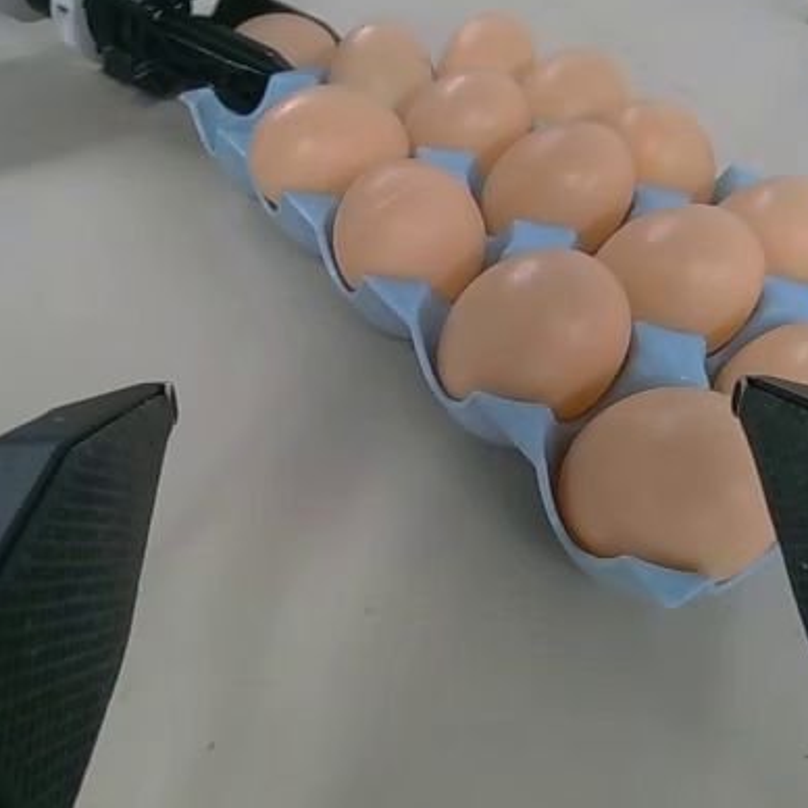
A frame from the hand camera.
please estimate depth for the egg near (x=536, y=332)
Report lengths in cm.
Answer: Maybe 18.5 cm.
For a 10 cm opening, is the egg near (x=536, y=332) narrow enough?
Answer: Yes.
